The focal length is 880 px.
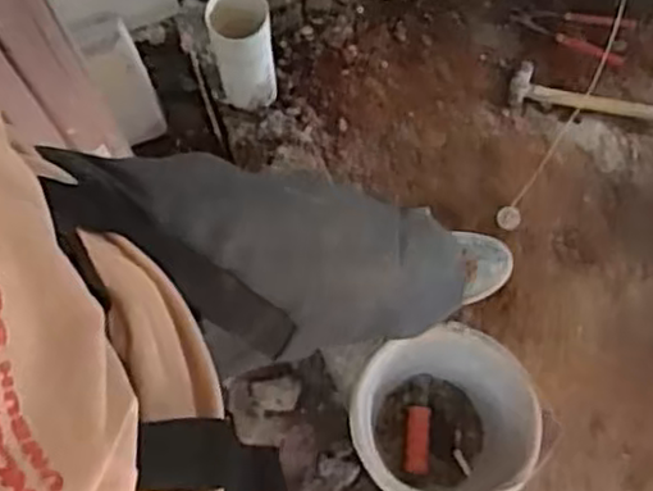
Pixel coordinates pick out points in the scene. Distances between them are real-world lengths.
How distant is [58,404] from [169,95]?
4.404ft

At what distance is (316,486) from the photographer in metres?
1.349

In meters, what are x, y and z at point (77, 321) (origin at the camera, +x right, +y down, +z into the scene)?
(-0.091, 0.027, 0.328)

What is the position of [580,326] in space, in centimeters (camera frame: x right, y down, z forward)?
(39.0, 12.1, 137.0)

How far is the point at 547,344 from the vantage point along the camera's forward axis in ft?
4.505

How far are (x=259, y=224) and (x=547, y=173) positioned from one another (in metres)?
0.944

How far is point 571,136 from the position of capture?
1.484 metres

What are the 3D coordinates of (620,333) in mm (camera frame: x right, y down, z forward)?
(446, 132, 1358)

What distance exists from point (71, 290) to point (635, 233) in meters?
1.235

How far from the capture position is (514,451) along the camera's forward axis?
1.275 m

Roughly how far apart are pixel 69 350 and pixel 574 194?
48.72 inches

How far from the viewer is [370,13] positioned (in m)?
1.569

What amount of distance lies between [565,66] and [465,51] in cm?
17.7

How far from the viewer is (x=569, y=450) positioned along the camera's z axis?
4.447 ft

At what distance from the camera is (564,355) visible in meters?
1.373

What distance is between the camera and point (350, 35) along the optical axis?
1.546m

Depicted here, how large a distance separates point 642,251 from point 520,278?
7.65 inches

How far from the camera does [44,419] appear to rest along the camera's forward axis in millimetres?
302
